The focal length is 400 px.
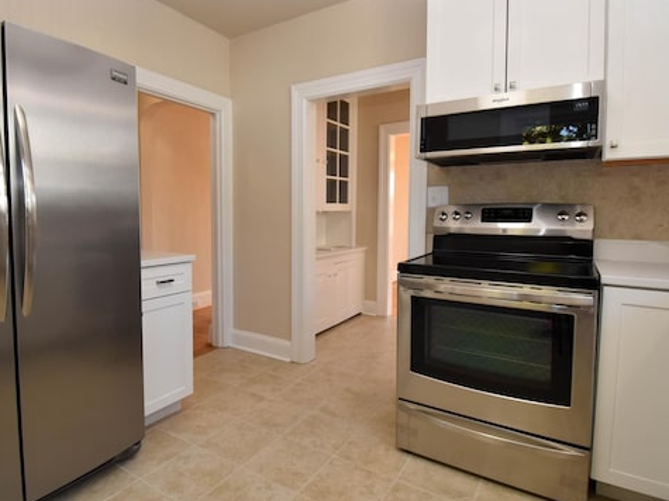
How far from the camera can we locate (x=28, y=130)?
4.27 feet

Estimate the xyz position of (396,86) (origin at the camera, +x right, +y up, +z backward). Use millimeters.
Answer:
(409, 1119, -2722)

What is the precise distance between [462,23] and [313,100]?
1.30 meters

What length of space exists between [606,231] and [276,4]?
2.50 m

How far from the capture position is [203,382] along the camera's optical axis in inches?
108

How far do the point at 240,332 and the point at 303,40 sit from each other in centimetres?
242

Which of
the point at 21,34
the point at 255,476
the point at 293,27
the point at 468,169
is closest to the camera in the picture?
the point at 21,34

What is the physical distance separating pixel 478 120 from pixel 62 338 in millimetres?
2026

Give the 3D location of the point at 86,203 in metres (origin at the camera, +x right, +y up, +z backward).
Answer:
(-0.99, 0.19, -1.50)

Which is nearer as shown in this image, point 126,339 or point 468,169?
point 126,339

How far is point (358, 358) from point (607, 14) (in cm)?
259

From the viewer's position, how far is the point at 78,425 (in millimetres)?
1549

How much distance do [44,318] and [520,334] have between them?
1.86 metres

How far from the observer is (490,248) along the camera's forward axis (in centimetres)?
226

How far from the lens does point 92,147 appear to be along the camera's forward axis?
4.95 ft

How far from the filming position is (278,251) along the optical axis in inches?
126

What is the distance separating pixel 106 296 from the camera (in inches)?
63.2

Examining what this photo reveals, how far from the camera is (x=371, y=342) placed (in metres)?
3.67

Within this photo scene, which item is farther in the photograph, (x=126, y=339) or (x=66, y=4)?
(x=66, y=4)

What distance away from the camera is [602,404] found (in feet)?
5.51

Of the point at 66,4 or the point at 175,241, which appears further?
the point at 175,241

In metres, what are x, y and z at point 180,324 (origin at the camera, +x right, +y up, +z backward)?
(-0.88, -0.42, -2.20)

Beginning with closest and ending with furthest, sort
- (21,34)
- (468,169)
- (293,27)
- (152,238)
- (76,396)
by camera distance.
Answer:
(21,34) → (76,396) → (468,169) → (293,27) → (152,238)
